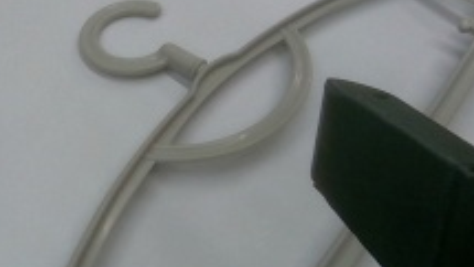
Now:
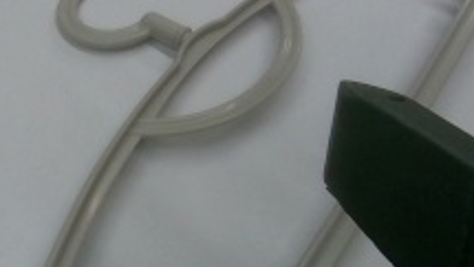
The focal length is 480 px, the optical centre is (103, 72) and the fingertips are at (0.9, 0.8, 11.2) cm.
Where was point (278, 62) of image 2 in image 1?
[289, 96]
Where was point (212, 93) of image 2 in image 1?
[225, 123]
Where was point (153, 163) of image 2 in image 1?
[167, 188]
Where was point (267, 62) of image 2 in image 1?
[278, 96]
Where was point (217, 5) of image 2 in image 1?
[232, 39]
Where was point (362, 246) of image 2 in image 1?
out of view
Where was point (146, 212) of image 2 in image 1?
[158, 234]
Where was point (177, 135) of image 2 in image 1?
[190, 162]
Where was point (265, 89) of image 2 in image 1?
[276, 121]
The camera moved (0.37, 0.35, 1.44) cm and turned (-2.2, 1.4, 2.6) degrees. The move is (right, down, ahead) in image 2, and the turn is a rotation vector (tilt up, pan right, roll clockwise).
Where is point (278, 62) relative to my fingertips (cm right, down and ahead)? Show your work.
Same point in image 1: (289, 96)
Lens distortion: small
With the camera's turn undone = (289, 96) rotated by (2.2, -1.4, -2.6) degrees = (276, 69)
Disparity in y = 69 − 62 = 7 px, too small to triangulate
Estimated depth ≈ 22.6 cm
Right of the camera = (x − centre x) × depth ÷ focal length = (278 − 103) × 22.6 ÷ 480 = 8.2 cm
Down from the camera = (y − centre y) × depth ÷ focal length = (62 − 72) × 22.6 ÷ 480 = -0.5 cm
From the fingertips = (right, down, depth) − fingertips = (8.2, -0.5, 22.6) − (0.9, 0.8, 11.2) = (7.3, -1.3, 11.4) cm
Between the fingers? no
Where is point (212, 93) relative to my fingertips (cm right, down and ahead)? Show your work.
Same point in image 1: (225, 123)
Lens distortion: small
With the camera's turn undone = (225, 123) rotated by (2.2, -1.4, -2.6) degrees = (214, 99)
Disparity in y = 99 − 93 = 6 px, too small to triangulate
Estimated depth ≈ 22.8 cm
Right of the camera = (x − centre x) × depth ÷ focal length = (212 − 103) × 22.8 ÷ 480 = 5.2 cm
Down from the camera = (y − centre y) × depth ÷ focal length = (93 − 72) × 22.8 ÷ 480 = 1.0 cm
From the fingertips = (right, down, depth) − fingertips = (5.2, 1.0, 22.8) − (0.9, 0.8, 11.2) = (4.3, 0.2, 11.6) cm
Between the fingers? no
